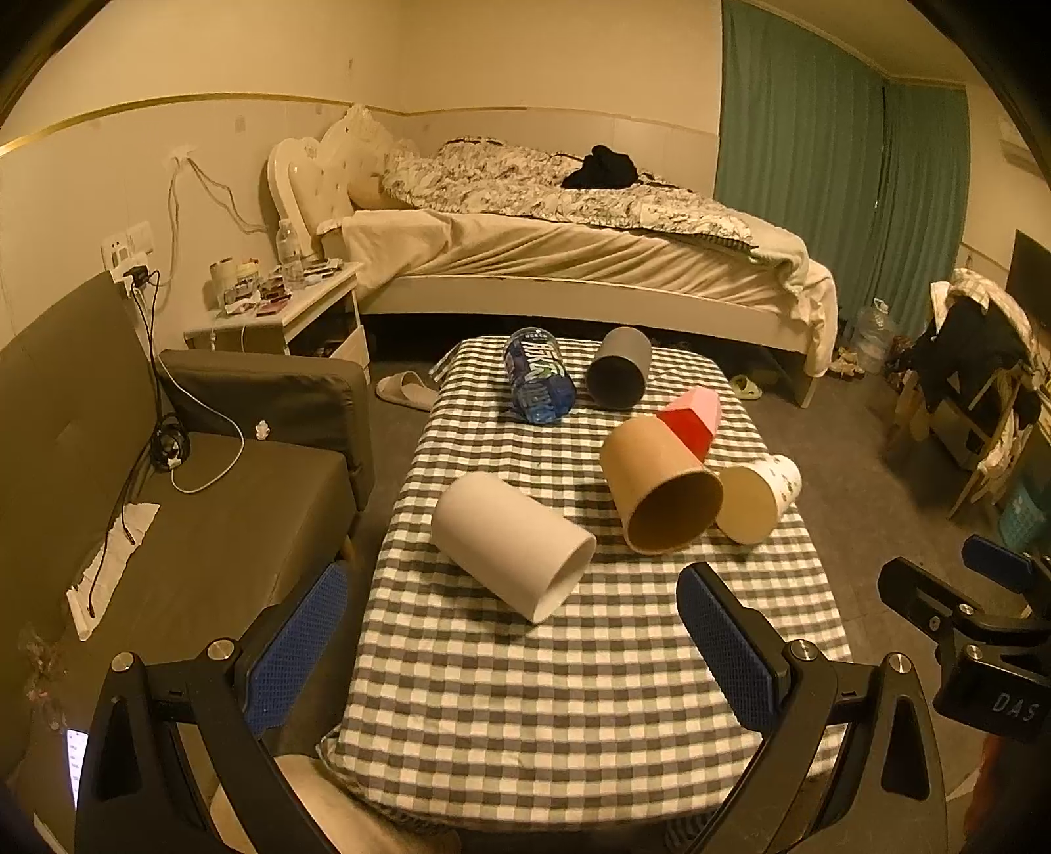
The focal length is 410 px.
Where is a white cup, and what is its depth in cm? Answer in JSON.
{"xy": [519, 550], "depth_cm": 23.8}
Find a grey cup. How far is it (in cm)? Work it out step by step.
Position in the image: (618, 372)
Edge pixels: (592, 362), (648, 373)
Size in pixels = sqrt((648 - 592)**2 + (373 - 362)**2) = 57 px
True size ~ 6.3 cm
Depth = focal length * true size / size in pixels = 410 * 6.3 / 57 = 45.3 cm
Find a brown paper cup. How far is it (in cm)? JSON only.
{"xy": [665, 496], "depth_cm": 33.8}
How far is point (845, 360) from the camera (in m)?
1.655
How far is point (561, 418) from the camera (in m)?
0.441
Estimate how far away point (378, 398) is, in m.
1.340
